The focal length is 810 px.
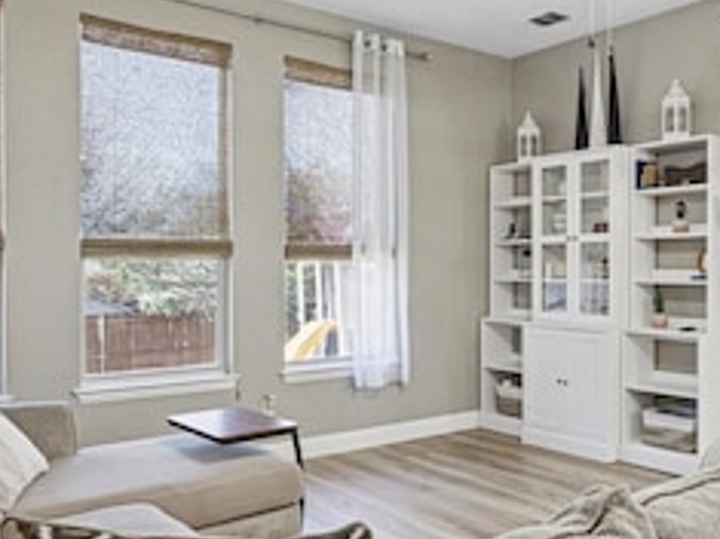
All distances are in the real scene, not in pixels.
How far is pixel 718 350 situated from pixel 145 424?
3262 millimetres

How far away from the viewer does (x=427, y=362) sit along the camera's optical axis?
5.77m

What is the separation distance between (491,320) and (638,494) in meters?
4.81

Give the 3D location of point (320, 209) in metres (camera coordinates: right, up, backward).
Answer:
(-0.21, 0.37, -5.32)

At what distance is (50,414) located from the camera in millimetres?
3701

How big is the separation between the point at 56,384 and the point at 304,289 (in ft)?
5.11

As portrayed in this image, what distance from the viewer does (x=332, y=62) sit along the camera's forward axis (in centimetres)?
530

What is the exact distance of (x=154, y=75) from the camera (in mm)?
4762

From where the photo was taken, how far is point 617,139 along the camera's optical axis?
5117 millimetres

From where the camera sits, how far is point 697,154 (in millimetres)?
4778

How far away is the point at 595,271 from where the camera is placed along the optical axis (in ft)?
16.8

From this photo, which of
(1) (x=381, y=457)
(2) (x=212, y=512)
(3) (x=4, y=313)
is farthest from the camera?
(1) (x=381, y=457)

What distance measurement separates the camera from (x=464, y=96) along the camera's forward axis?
19.4ft

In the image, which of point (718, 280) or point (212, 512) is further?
point (718, 280)

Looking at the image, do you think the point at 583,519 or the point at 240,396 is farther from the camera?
the point at 240,396

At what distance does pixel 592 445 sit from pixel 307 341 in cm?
194

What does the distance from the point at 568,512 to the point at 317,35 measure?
180 inches

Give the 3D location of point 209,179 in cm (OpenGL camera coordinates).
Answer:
(-82, 51, -492)

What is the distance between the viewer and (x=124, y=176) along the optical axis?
4.67 meters

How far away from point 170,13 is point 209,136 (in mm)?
688

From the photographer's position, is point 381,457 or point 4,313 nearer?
point 4,313

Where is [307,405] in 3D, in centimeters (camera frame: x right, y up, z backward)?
(-28, -87, -522)

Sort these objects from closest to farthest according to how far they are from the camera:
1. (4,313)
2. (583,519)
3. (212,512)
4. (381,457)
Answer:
(583,519) < (212,512) < (4,313) < (381,457)
